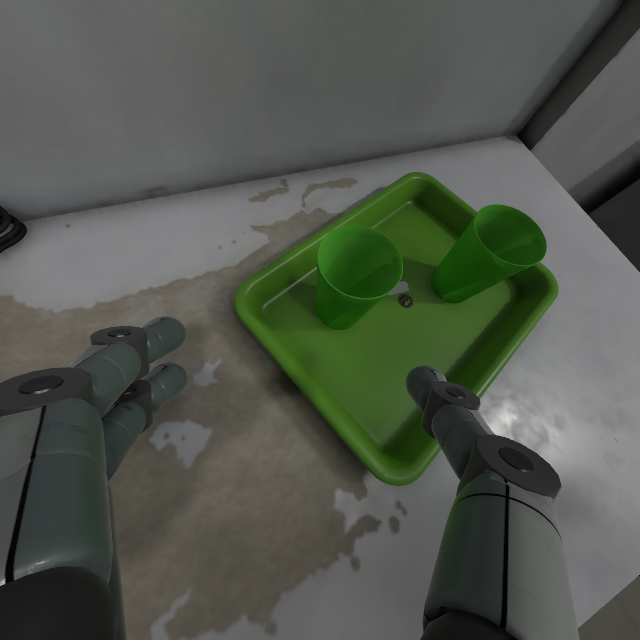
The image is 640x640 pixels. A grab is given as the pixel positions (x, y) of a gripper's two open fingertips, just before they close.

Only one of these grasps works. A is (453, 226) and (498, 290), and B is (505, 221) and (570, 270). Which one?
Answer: A

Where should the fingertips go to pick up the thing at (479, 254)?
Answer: [[458, 224], [521, 281]]

